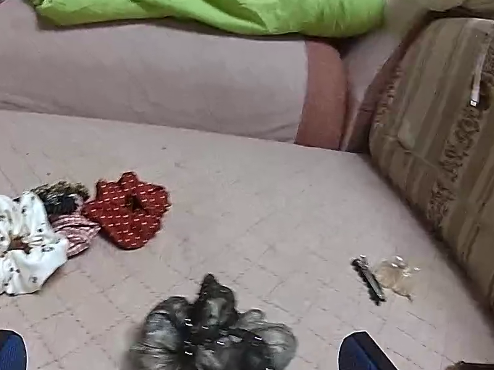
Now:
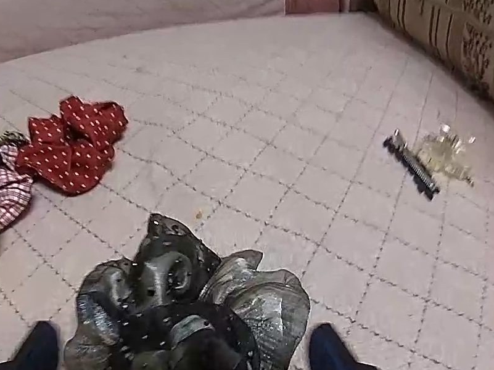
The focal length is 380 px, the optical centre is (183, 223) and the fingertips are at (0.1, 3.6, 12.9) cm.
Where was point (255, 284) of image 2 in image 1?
[269, 326]
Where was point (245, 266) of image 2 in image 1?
[259, 317]
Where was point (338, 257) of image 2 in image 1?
[310, 329]
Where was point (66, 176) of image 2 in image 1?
[123, 233]
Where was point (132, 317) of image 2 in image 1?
[198, 329]
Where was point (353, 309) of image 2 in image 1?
[316, 360]
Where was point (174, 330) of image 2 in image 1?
[219, 341]
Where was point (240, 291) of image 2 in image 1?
[259, 329]
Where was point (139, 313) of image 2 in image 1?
[203, 326]
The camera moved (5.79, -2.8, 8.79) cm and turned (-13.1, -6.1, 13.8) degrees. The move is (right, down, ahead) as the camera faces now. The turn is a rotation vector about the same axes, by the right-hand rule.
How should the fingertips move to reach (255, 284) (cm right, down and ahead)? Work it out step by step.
In image 1: (269, 326)
Lens distortion: small
Corrected for the turn = (269, 326) rotated by (13.1, 6.1, -13.8) degrees = (321, 211)
Disparity in y = 211 - 284 = -73 px
Pixels from centre = 211 - 223 = -12 px
Depth = (focal length · move down - pixels from centre · move ahead) / disparity = (380 · (-2.8) - (-12) · 8.79) / (-73) = (-1064 - (-105.48)) / (-73) = -958.52 / (-73) = 13.1 cm
Right of the camera = (x - centre x) · depth / focal length = (255 - 183) · 13.1 / 380 = 2.5 cm
Down from the camera = (y - centre y) · depth / focal length = (284 - 223) · 13.1 / 380 = 2.1 cm
Offset = (right, down, depth) - fingertips = (2.5, 2.1, 13.1) - (0.1, 3.6, 12.9) = (2.4, -1.5, 0.2) cm
Would closing now pinch that exact spot? maybe
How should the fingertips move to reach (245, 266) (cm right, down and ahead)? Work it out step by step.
In image 1: (259, 317)
Lens distortion: small
Corrected for the turn = (259, 317) rotated by (13.1, 6.1, -13.8) degrees = (310, 205)
Disparity in x = 310 - 245 = 65 px
Pixels from centre = 310 - 183 = 127 px
Depth = (focal length · move right - pixels from centre · move ahead) / disparity = (380 · 5.79 - 127 · 8.79) / 65 = (2200.2 - 1116.33) / 65 = 1083.87 / 65 = 16.7 cm
Right of the camera = (x - centre x) · depth / focal length = (245 - 183) · 16.7 / 380 = 2.7 cm
Down from the camera = (y - centre y) · depth / focal length = (266 - 223) · 16.7 / 380 = 1.9 cm
Offset = (right, down, depth) - fingertips = (2.7, 1.9, 16.7) - (0.1, 3.6, 12.9) = (2.6, -1.7, 3.8) cm
Would closing now pinch that exact spot? no
